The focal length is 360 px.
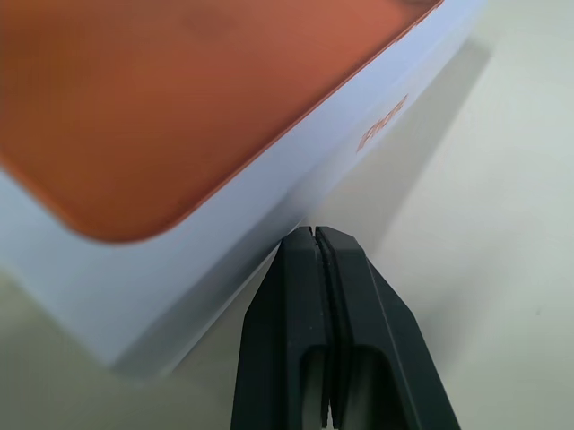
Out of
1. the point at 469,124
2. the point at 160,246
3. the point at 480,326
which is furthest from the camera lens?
the point at 469,124

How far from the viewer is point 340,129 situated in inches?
3.05

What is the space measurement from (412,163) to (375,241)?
0.04 meters

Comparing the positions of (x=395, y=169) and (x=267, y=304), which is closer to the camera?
(x=267, y=304)

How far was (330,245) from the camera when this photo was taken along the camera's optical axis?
0.240 feet

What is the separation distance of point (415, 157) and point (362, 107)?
6.6 centimetres

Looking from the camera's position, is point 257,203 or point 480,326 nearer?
point 257,203

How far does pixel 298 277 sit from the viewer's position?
66mm

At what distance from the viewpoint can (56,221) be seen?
0.211 feet

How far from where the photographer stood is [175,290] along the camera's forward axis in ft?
0.20

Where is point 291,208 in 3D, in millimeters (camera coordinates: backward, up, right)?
(-80, 1, 2)

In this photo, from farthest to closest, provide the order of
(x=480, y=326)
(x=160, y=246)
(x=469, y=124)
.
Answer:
(x=469, y=124) → (x=480, y=326) → (x=160, y=246)

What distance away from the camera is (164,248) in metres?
0.06

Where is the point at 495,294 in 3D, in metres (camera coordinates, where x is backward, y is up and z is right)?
(-0.114, -0.026, 0.069)

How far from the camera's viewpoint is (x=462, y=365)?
10.1cm

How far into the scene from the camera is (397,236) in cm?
12.0

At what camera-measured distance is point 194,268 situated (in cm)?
6.3

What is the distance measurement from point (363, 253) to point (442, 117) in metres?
0.11

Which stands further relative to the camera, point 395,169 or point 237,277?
point 395,169

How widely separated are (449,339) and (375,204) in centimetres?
4.8

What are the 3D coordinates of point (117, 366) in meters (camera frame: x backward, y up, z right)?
(-0.061, -0.026, -0.029)

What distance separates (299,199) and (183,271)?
0.103 ft

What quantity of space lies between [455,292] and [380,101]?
67 millimetres
